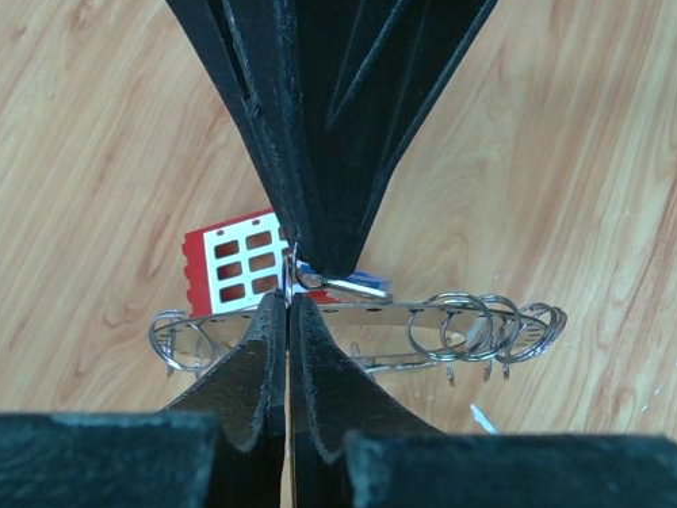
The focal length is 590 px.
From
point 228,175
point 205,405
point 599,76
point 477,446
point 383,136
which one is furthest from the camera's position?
point 228,175

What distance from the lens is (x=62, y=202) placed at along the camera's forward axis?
17.76 inches

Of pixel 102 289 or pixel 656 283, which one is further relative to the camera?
pixel 102 289

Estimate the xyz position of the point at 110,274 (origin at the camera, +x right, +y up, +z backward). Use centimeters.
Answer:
(-16.9, -1.5, -41.9)

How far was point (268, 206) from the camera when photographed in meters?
0.398

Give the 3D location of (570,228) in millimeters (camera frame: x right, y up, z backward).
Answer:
(131, 15, -343)

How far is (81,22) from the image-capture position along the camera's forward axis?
502 mm

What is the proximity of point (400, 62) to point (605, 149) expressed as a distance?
0.261 m

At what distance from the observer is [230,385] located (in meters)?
0.089

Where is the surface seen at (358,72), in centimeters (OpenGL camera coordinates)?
(0.4, 3.8, -12.3)

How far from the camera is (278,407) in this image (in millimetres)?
84

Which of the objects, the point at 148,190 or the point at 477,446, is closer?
the point at 477,446

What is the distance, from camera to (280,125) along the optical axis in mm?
117

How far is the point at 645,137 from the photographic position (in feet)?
1.136

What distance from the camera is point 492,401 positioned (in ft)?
1.081

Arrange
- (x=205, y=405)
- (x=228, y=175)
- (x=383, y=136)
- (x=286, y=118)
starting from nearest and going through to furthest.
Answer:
(x=205, y=405)
(x=286, y=118)
(x=383, y=136)
(x=228, y=175)

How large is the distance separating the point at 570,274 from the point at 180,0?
11.03 inches

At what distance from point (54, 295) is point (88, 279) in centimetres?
3.2

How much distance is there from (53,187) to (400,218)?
28.5cm

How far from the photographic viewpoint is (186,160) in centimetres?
42.9

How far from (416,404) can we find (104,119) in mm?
329

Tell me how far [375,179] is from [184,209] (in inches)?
12.01

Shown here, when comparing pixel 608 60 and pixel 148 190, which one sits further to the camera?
pixel 148 190
